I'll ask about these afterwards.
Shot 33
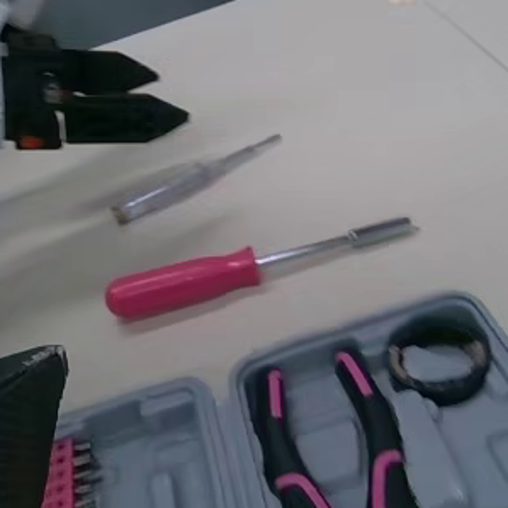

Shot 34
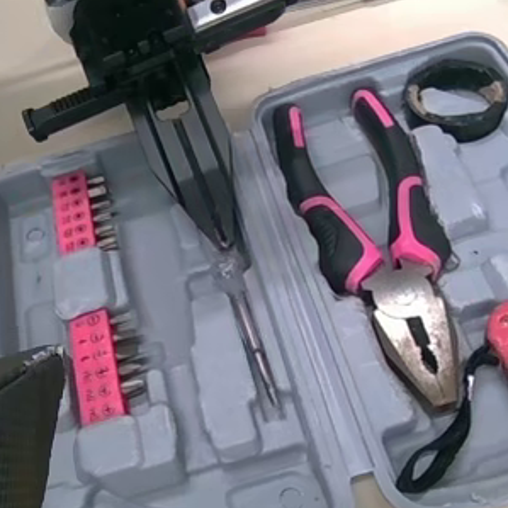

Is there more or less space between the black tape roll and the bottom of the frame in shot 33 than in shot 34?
less
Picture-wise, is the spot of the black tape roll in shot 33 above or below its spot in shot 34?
below
